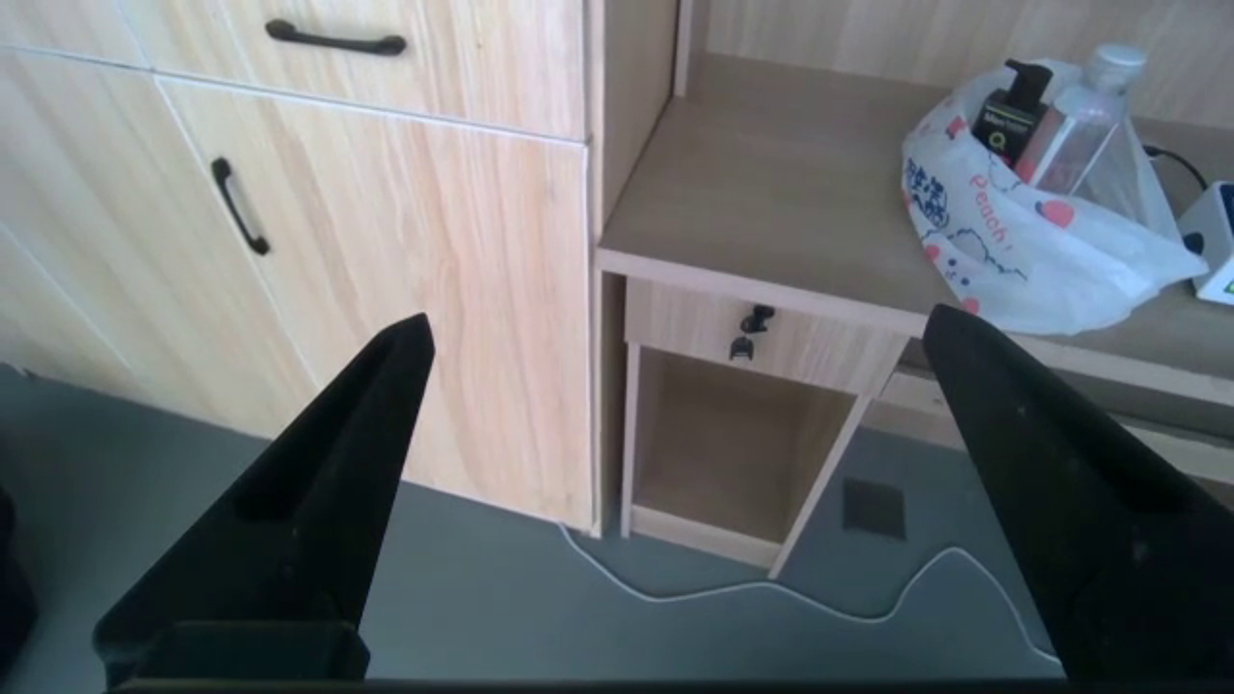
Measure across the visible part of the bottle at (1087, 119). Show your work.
True size ≈ 5.1 cm
Edges: (1056, 98), (1110, 135)
Apparent size = √((1110 − 1056)² + (135 − 98)²) = 65 px
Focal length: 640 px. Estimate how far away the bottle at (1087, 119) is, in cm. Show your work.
Depth = focal length × true size / apparent size = 640 × 5.1 / 65 = 50.2 cm
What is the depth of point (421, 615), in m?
1.013
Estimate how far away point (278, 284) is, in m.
0.768
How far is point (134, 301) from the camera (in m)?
0.899
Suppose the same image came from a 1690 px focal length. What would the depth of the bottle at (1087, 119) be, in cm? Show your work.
Depth = focal length × true size / apparent size = 1690 × 5.1 / 65 = 132.6 cm
